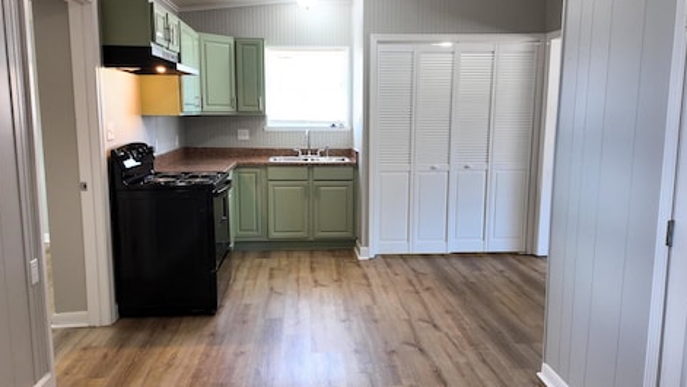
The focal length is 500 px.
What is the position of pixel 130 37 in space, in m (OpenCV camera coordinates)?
(-1.42, -1.04, 3.36)

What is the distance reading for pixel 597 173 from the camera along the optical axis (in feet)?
7.47

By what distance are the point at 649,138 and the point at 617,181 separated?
258 mm

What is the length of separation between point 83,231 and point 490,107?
12.4ft

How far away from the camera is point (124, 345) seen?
3.18m

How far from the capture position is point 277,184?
209 inches

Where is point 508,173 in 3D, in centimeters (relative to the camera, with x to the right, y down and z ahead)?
(169, -21, 513)

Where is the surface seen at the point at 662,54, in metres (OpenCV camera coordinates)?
(1.18, -0.51, 1.85)

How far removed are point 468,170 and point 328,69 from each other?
2.03 m

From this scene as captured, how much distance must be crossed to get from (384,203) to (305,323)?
1.87m

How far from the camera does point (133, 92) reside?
4082mm

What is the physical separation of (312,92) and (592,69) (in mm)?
3928

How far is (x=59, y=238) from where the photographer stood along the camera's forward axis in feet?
11.1

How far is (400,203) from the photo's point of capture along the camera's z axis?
16.7 ft

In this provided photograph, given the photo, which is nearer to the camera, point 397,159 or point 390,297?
point 390,297

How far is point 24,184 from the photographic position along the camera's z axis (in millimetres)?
2409

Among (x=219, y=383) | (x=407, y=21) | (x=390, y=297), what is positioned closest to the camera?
(x=219, y=383)

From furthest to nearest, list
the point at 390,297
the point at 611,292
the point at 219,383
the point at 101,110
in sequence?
the point at 390,297, the point at 101,110, the point at 219,383, the point at 611,292

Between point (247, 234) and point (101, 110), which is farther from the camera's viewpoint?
point (247, 234)

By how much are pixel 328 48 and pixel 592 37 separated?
3820 mm

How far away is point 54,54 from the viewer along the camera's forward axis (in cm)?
317

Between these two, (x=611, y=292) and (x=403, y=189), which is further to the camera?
(x=403, y=189)

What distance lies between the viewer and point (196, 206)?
3546mm
